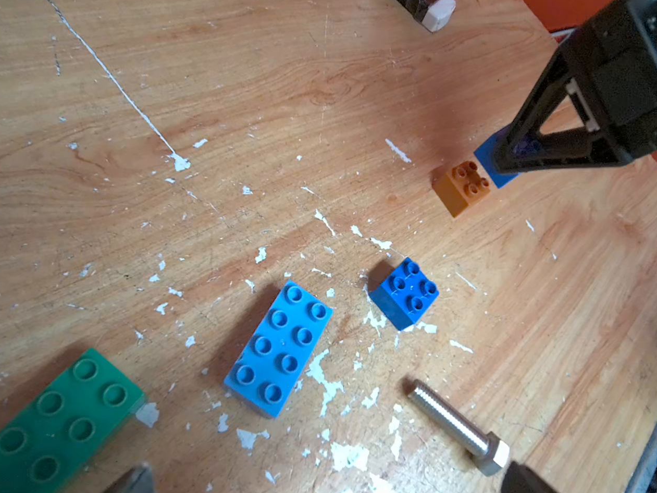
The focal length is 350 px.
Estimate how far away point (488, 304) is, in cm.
27.1
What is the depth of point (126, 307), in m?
0.184
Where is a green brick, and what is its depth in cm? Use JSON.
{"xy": [45, 441], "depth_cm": 14.2}
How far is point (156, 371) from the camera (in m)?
0.179
